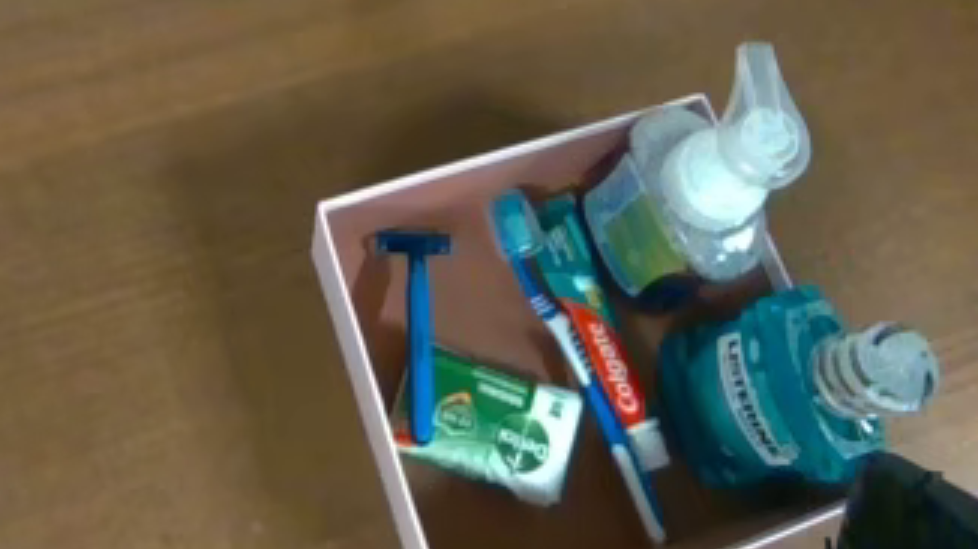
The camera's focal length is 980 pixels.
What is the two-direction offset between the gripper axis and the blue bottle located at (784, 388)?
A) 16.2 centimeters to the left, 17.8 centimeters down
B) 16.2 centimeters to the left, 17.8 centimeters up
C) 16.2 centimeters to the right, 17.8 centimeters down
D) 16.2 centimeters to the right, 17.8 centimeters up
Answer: C)
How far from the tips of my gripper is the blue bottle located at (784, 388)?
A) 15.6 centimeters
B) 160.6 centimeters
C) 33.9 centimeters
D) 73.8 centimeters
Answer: C)
